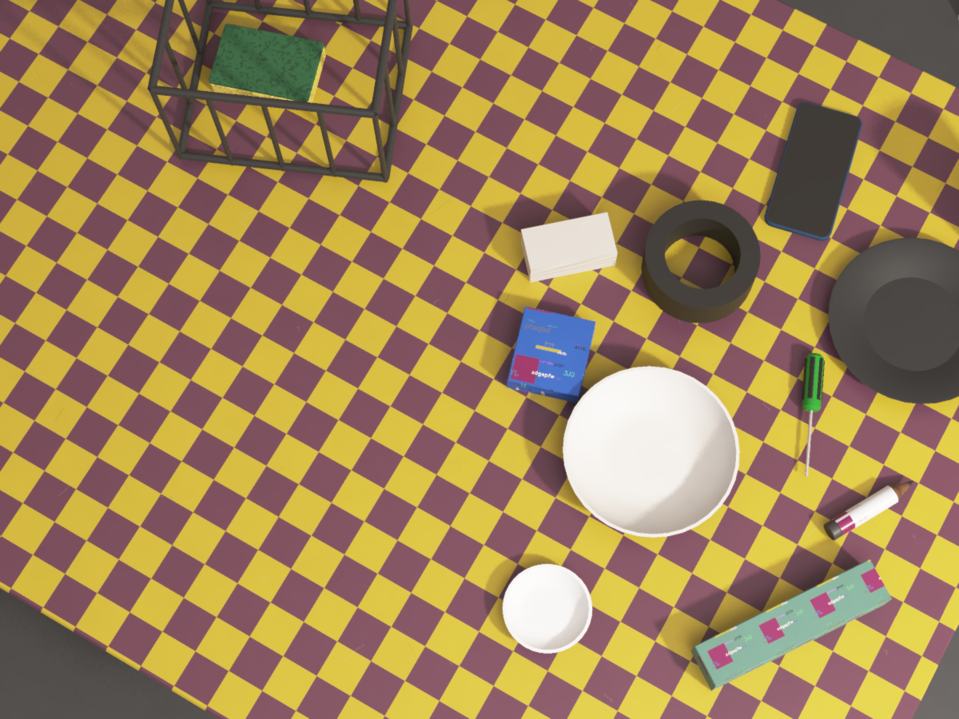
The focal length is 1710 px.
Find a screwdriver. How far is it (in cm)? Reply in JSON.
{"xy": [812, 391], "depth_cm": 170.4}
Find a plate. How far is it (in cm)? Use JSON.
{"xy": [901, 319], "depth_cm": 174.0}
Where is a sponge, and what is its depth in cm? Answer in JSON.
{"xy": [267, 65], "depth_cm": 181.2}
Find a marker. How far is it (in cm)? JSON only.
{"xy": [865, 510], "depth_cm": 166.7}
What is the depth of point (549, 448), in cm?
171.0
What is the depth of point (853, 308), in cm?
173.9
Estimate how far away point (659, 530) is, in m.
1.656
